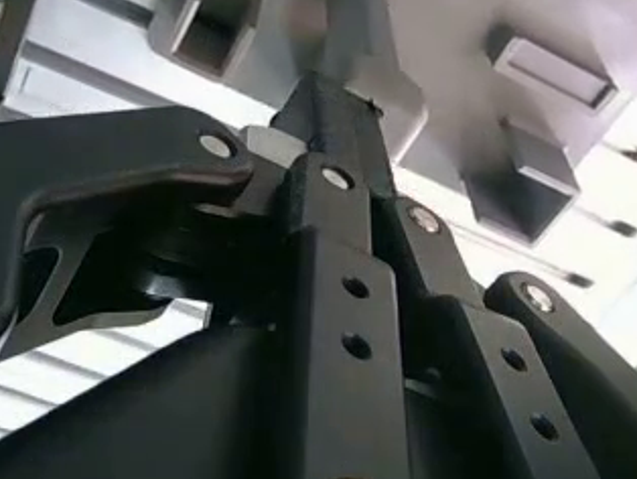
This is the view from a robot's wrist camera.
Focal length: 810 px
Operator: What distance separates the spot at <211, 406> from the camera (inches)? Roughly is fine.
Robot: approximately 3 inches
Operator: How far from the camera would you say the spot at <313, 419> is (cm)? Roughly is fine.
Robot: approximately 7 centimeters
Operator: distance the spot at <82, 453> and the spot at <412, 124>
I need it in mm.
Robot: approximately 177 millimeters
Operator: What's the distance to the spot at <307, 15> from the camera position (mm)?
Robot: approximately 352 millimeters
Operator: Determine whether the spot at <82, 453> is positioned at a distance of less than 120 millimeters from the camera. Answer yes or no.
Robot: yes
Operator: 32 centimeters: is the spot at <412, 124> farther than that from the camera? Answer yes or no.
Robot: no
